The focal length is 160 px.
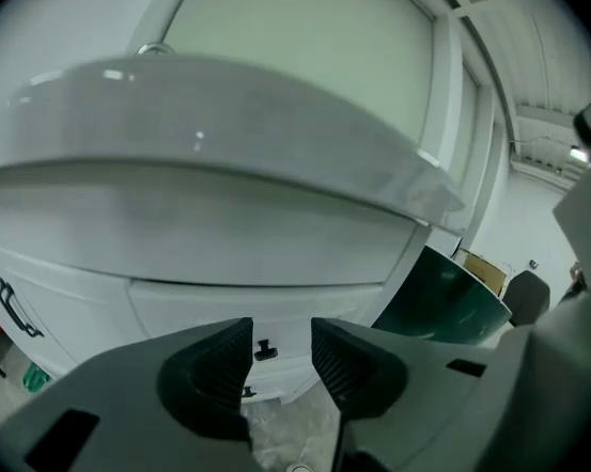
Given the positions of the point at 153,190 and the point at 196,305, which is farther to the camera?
the point at 196,305

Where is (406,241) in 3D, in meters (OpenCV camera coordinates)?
(0.145, 0.007, 0.190)

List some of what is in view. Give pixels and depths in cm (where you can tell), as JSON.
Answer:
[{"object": "black bar handle", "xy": [15, 311]}, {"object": "curved countertop", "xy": [206, 129], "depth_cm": 5.8}, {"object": "dark green tub", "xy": [441, 295]}, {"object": "small black knob", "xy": [265, 350], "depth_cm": 18.3}]

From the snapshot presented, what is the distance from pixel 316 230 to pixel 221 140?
9.6 centimetres

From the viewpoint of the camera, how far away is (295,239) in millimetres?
131

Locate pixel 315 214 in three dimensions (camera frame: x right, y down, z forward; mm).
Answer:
(16, -17, 126)

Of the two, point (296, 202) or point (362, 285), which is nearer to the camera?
point (296, 202)

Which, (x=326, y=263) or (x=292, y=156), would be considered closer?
(x=292, y=156)

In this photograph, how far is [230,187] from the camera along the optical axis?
96 millimetres

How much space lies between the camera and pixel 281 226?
0.121 metres

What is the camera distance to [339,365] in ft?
0.219

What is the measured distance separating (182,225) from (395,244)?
220mm

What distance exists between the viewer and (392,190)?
0.110 m

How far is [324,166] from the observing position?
86 millimetres

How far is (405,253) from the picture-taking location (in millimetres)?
199

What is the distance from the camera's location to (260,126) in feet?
0.213

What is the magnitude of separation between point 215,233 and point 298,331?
0.170 meters

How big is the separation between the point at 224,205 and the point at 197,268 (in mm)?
58
